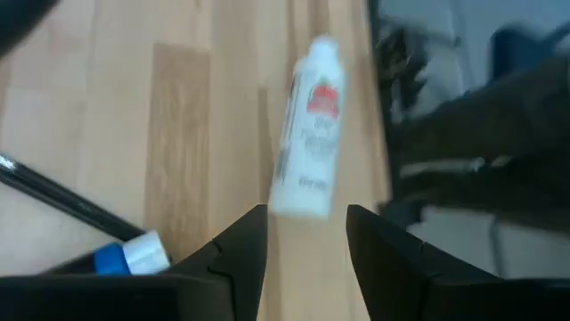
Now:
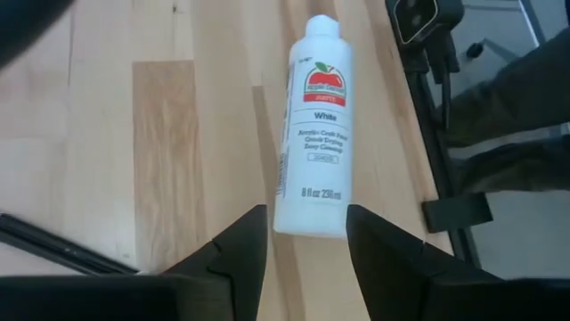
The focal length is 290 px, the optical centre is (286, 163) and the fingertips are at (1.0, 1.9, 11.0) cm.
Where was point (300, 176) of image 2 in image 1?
[299, 169]
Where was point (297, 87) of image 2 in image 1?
[302, 97]
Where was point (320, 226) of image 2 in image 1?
[310, 210]
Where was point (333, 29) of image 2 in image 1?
[333, 54]
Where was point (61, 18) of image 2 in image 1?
out of view
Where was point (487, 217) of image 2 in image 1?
[417, 218]
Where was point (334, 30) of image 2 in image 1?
[333, 55]
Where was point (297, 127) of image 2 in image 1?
[299, 130]
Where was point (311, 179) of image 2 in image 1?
[306, 173]
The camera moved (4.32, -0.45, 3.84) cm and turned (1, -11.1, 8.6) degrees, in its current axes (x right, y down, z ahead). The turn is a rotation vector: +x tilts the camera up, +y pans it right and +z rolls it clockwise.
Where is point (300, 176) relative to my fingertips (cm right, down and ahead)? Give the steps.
Match in image 1: (299, 169)
Lens distortion: small
With the camera's turn undone = (299, 169) rotated by (-1, 11.1, -8.6) degrees = (357, 168)
Disparity in x = 357 - 300 = 57 px
Pixels from centre = 357 - 286 = 71 px
Depth = (focal length × move right - pixels from centre × move ahead) / disparity = (290 × 4.32 - 71 × 3.84) / 57 = (1252.8 - 272.64) / 57 = 980.16 / 57 = 17.2 cm
Right of the camera = (x - centre x) × depth / focal length = (300 - 286) × 17.2 / 290 = 0.8 cm
Down from the camera = (y - centre y) × depth / focal length = (176 - 163) × 17.2 / 290 = 0.8 cm
Offset = (right, down, depth) - fingertips = (0.8, 0.8, 17.2) - (1.0, 1.9, 11.0) = (-0.2, -1.1, 6.2) cm
Between the fingers? no
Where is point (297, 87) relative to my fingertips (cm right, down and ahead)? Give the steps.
Match in image 1: (302, 97)
Lens distortion: small
With the camera's turn undone = (302, 97) rotated by (-1, 11.1, -8.6) degrees = (349, 95)
Disparity in x = 349 - 297 = 52 px
Pixels from centre = 349 - 286 = 63 px
Depth = (focal length × move right - pixels from centre × move ahead) / disparity = (290 × 4.32 - 63 × 3.84) / 52 = (1252.8 - 241.92) / 52 = 1010.88 / 52 = 19.4 cm
Right of the camera = (x - centre x) × depth / focal length = (297 - 286) × 19.4 / 290 = 0.7 cm
Down from the camera = (y - centre y) × depth / focal length = (87 - 163) × 19.4 / 290 = -5.1 cm
Offset = (right, down, depth) - fingertips = (0.7, -5.1, 19.4) - (1.0, 1.9, 11.0) = (-0.3, -7.0, 8.4) cm
Between the fingers? no
